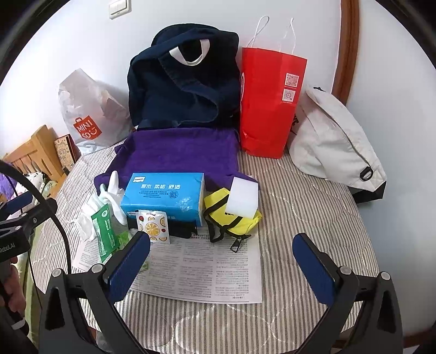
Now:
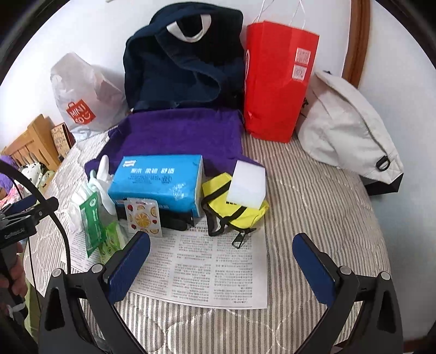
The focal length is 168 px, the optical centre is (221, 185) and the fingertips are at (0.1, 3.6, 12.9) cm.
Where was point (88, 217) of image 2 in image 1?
[100, 227]
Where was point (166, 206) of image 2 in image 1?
[173, 217]
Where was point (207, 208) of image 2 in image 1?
[208, 219]
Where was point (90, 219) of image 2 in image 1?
[102, 228]
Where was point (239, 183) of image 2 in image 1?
[235, 197]
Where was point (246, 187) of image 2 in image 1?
[241, 200]
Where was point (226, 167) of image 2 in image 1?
[225, 183]
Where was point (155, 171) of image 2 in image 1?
[163, 187]
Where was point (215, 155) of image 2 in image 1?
[214, 172]
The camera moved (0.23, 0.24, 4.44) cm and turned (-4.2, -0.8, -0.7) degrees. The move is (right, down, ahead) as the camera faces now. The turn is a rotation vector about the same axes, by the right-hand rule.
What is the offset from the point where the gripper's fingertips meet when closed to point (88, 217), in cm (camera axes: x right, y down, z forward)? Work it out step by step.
Match in image 1: (100, 227)
Lens distortion: too large to triangulate
Depth by eye ≈ 23.2 cm
Right of the camera ≈ -24.4 cm
Down from the camera ≈ 6.0 cm
From the fingertips = (right, down, depth) - fingertips = (-24.4, 6.0, 23.2) - (0.1, 3.6, 12.9) = (-24.5, 2.4, 10.3) cm
If I closed now, would that point be between the fingertips? no
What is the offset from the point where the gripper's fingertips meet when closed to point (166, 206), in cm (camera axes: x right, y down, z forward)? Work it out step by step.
Match in image 1: (173, 217)
Lens distortion: small
Without the rotation = (173, 217) rotated by (4.2, 0.8, 0.7) degrees = (176, 204)
Parallax in x = 176 - 166 = 10 px
Pixels from centre = 176 - 221 = -45 px
Depth = (focal length × move right - pixels from centre × move ahead) / parallax = (168 × 0.23 - (-45) × 4.44) / 10 = (38.64 - (-199.8)) / 10 = 238.44 / 10 = 23.8 cm
Right of the camera ≈ -8.1 cm
Down from the camera ≈ 3.1 cm
From the fingertips = (right, down, depth) - fingertips = (-8.1, 3.1, 23.8) - (0.1, 3.6, 12.9) = (-8.2, -0.5, 10.9) cm
If I closed now, would that point be between the fingertips? no
